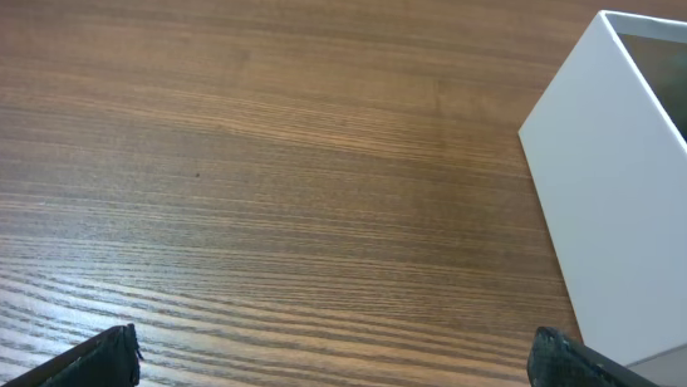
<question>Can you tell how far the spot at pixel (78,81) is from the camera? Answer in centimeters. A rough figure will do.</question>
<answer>30</answer>
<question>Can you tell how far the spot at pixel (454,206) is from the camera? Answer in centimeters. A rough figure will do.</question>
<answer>27</answer>
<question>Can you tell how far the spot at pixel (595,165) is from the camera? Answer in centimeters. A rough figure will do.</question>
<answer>23</answer>
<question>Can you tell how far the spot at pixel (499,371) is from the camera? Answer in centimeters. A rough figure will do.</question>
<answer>21</answer>
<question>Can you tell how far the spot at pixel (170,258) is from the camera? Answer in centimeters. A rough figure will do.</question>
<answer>22</answer>
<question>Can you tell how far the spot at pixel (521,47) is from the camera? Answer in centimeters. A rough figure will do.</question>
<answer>41</answer>
